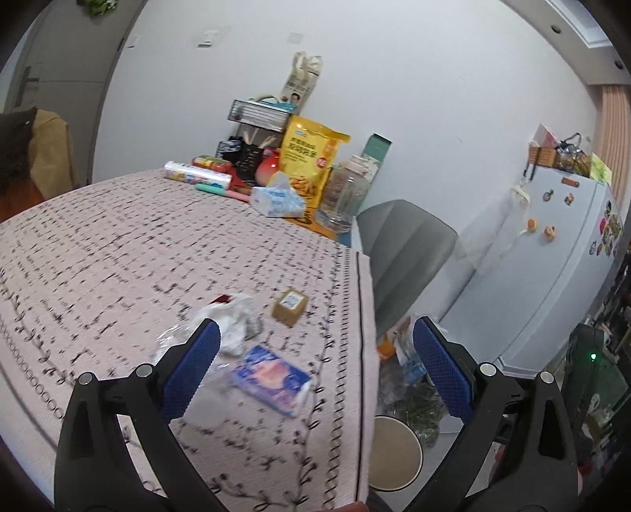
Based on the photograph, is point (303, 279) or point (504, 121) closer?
point (303, 279)

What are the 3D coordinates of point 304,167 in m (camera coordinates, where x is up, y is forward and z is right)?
(0.274, 0.749, -0.035)

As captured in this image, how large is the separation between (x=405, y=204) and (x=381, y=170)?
18.4cm

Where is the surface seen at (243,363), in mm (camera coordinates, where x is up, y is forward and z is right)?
(-108, 212, -69)

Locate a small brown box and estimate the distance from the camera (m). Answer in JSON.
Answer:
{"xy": [290, 306], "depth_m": 0.299}

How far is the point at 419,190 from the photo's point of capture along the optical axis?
1005mm

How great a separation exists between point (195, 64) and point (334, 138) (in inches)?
37.27

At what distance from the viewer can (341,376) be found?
264mm

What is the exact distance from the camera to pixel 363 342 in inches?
13.20

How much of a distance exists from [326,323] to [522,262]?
982 mm

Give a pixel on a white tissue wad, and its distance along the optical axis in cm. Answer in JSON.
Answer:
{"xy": [233, 323], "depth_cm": 21.1}

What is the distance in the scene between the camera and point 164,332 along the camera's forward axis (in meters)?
0.213

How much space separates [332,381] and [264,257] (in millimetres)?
254

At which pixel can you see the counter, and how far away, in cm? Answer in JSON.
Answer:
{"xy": [118, 244], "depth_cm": 28.1}

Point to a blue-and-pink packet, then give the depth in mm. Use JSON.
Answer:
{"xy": [272, 378], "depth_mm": 204}

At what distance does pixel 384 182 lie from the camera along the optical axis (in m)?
1.015

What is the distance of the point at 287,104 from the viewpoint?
84.3 cm

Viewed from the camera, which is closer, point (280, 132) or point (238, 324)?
point (238, 324)

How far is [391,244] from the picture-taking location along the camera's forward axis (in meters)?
0.964

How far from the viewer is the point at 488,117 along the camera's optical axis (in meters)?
0.808

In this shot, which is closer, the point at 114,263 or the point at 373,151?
the point at 114,263
